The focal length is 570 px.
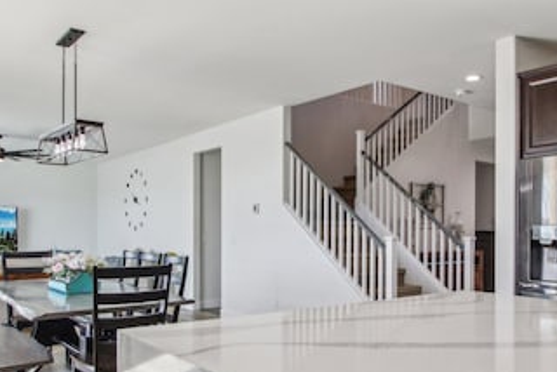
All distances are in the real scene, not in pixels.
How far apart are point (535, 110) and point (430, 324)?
2.58 m

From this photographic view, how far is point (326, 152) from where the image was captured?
882 cm

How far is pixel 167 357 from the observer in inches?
55.0

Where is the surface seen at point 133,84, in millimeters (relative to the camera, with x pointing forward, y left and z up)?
(5706, 1393, 973)

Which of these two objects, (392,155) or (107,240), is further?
(107,240)

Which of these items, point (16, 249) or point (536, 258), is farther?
point (16, 249)

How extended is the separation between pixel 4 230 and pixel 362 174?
23.7ft

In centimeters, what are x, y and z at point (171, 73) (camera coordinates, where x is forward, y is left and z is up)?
(529, 95, 100)

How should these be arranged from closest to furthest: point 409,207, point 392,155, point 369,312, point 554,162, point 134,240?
point 369,312 < point 554,162 < point 409,207 < point 392,155 < point 134,240

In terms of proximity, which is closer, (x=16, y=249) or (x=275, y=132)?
(x=275, y=132)

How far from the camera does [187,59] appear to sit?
487cm

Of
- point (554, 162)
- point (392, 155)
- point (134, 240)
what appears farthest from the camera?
point (134, 240)

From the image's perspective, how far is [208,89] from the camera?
5.86m

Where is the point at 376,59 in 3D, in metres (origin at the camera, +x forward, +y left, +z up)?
(4.72, -0.83, 1.03)

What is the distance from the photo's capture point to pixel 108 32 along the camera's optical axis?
4209 millimetres

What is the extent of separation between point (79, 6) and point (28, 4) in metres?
0.30

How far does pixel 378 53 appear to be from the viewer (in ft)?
14.9

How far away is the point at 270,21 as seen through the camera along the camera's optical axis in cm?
394

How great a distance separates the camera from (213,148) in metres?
7.93

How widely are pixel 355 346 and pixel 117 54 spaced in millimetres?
3902

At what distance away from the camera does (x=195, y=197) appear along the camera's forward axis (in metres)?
8.29

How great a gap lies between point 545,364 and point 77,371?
120 inches

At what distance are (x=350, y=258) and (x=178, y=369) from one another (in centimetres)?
450
